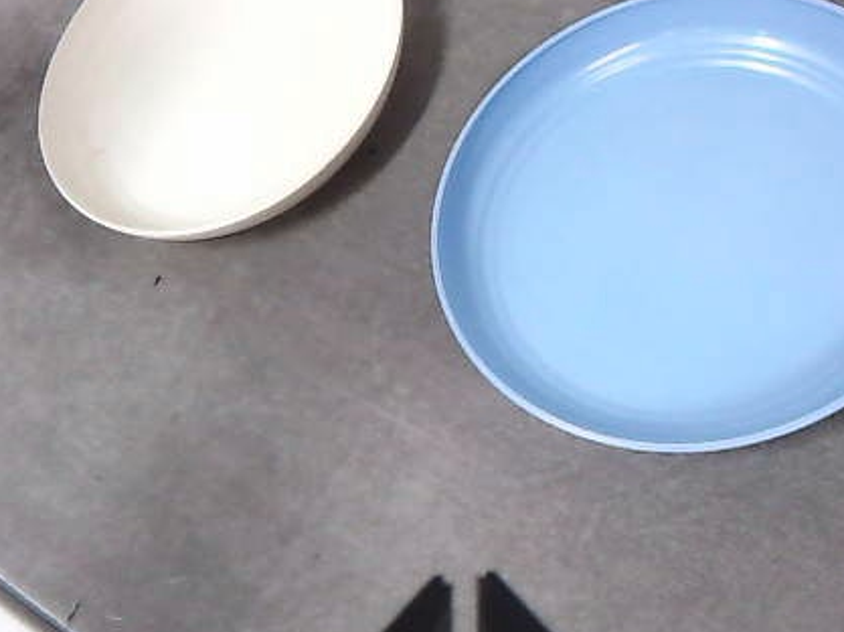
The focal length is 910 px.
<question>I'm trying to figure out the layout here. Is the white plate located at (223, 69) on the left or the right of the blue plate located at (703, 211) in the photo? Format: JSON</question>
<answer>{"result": "left"}</answer>
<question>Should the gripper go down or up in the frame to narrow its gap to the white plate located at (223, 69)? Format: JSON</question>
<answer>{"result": "up"}</answer>
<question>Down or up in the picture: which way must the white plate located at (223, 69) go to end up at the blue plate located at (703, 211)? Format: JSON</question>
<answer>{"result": "down"}</answer>
